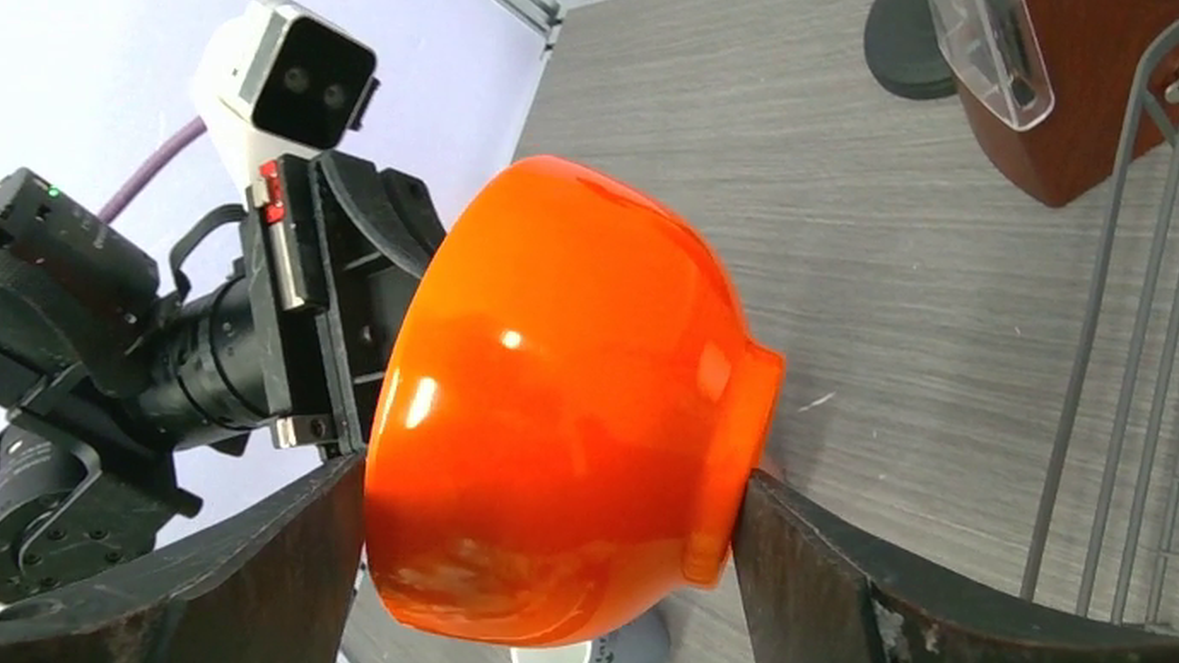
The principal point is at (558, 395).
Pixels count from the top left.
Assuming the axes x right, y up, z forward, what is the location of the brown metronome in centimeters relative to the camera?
(19.9, 14.5, 29.9)

